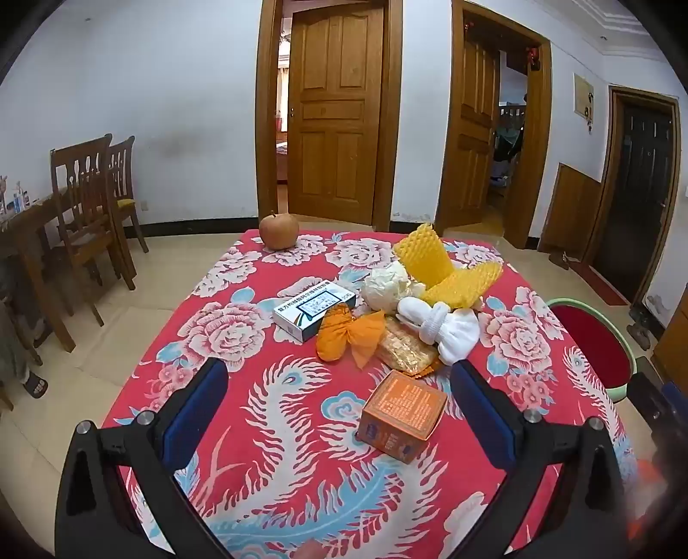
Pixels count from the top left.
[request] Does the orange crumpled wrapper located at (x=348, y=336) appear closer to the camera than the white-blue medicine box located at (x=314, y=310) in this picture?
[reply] yes
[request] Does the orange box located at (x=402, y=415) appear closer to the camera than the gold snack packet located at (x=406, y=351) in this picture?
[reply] yes
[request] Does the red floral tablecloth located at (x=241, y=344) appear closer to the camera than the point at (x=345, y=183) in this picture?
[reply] yes
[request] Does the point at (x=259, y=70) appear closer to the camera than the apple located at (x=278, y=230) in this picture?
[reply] no
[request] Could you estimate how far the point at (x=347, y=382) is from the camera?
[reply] Depth: 22.8 centimetres.
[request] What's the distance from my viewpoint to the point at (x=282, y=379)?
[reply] Depth: 22.6 centimetres.
